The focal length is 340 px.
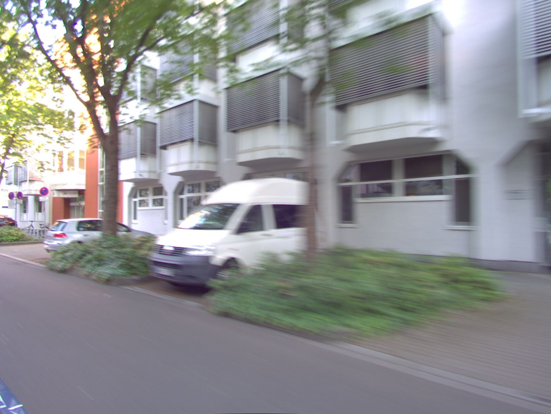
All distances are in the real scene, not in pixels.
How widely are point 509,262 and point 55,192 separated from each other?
91.3ft

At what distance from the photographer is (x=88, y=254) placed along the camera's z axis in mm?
9293

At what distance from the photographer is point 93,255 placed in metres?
9.29

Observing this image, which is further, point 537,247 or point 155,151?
point 155,151

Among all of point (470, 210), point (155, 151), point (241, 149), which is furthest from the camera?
point (155, 151)

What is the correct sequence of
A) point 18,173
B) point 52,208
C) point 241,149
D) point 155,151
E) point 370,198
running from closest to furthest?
point 370,198, point 241,149, point 155,151, point 52,208, point 18,173

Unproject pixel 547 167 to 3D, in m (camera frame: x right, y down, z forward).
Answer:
(7.03, -1.00, 9.23)

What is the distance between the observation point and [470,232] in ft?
30.9

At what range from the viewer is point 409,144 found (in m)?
10.2

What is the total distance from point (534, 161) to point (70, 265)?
12252 millimetres

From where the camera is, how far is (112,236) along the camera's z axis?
395 inches

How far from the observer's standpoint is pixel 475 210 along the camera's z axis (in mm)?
9374

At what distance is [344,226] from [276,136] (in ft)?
12.4

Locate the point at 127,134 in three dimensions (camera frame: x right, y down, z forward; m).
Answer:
(-4.37, -2.07, 9.94)

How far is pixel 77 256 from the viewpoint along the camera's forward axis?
9.30 metres

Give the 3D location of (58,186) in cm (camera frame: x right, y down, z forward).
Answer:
(-1621, -148, 2488)

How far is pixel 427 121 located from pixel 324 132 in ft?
12.0

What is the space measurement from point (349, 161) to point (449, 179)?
3002 millimetres

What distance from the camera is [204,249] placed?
6372 millimetres

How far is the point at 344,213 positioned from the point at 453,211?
329 cm

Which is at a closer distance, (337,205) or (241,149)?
(337,205)

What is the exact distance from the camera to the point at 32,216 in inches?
1255
